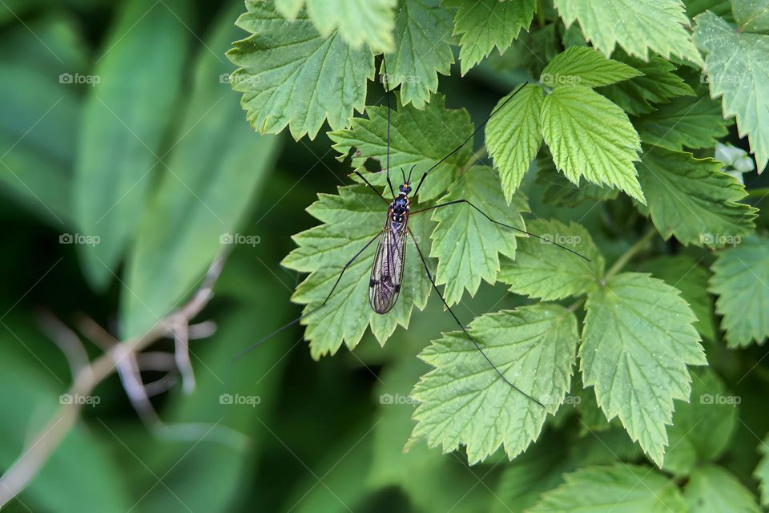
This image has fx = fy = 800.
[INFO] more remote of the point at 49,298 and the serrated leaf at 640,354: the point at 49,298
[INFO] the point at 403,264/the point at 39,20 farther from lens: the point at 39,20
[INFO] distance from camera to the crane fly at 396,241: 5 inches
